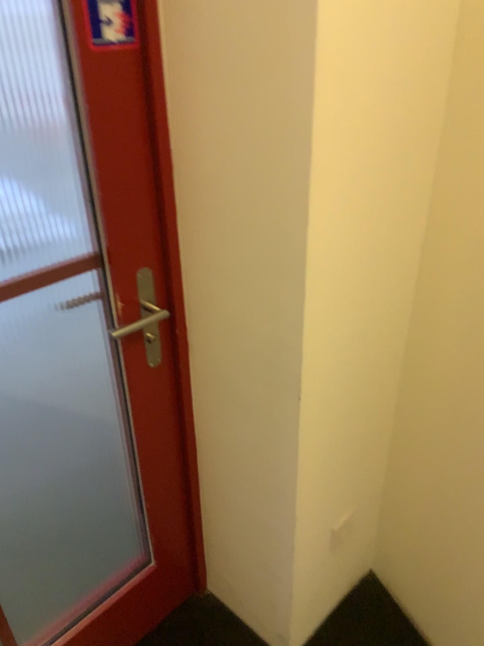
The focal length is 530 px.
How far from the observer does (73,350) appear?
2139mm

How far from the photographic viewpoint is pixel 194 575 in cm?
156

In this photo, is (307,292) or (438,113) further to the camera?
(438,113)

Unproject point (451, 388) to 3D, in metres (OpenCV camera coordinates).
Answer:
(0.45, 0.15, 1.13)

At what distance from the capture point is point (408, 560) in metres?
1.43

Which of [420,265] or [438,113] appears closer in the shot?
[438,113]

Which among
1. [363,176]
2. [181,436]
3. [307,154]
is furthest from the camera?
[181,436]

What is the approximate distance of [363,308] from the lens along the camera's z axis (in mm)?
1045

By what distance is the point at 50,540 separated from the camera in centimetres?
177

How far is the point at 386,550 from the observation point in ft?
5.06

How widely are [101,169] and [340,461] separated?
819mm

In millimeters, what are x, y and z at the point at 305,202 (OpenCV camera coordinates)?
(96, -171, 795)

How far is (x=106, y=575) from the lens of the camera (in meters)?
1.65

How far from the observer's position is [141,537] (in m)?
1.63

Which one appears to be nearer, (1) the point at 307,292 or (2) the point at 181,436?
(1) the point at 307,292

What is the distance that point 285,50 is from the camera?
0.72m

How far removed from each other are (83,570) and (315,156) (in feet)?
4.94

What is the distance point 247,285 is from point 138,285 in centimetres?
24

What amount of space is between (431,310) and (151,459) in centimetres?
73

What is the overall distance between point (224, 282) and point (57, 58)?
45 cm

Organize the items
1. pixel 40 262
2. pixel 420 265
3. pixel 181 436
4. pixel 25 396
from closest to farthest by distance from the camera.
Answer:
pixel 420 265 < pixel 181 436 < pixel 40 262 < pixel 25 396

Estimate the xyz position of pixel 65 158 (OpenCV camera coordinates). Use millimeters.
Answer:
(-562, -503, 1700)

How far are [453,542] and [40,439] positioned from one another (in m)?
1.63
